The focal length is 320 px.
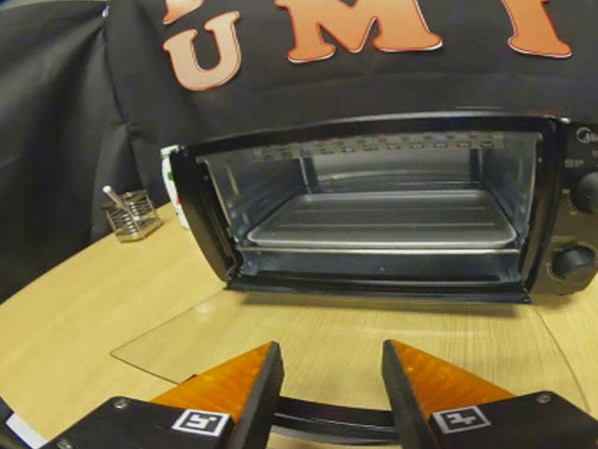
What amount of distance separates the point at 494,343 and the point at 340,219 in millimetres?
194

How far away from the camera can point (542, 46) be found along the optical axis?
0.460 m

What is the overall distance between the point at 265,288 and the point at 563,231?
248mm

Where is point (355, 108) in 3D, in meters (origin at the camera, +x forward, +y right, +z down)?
(0.740, 0.133, -0.329)

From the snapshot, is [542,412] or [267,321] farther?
[267,321]

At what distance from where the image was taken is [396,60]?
0.635 meters

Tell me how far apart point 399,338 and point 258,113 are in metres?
0.799

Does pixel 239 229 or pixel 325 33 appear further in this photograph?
pixel 325 33

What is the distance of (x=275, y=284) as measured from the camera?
0.929ft

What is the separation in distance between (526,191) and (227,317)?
28.2 centimetres

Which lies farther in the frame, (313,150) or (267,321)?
(267,321)

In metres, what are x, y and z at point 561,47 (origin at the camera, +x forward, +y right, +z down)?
(0.435, 0.584, -0.488)

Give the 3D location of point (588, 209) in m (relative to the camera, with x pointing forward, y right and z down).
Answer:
(0.139, 0.178, -0.014)

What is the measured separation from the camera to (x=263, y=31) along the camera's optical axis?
710 millimetres

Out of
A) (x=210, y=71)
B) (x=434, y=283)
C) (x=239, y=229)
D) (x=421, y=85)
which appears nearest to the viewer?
(x=434, y=283)

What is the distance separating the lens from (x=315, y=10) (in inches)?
24.93

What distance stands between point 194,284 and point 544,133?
0.393m

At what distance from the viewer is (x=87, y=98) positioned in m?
0.853

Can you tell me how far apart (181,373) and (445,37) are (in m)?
0.828

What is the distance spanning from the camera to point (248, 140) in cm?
23.6

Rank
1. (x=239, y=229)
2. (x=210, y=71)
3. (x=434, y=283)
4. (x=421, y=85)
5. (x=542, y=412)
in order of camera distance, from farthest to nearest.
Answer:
1. (x=210, y=71)
2. (x=421, y=85)
3. (x=239, y=229)
4. (x=434, y=283)
5. (x=542, y=412)

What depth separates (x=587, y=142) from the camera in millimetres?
127

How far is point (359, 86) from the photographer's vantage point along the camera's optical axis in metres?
0.706
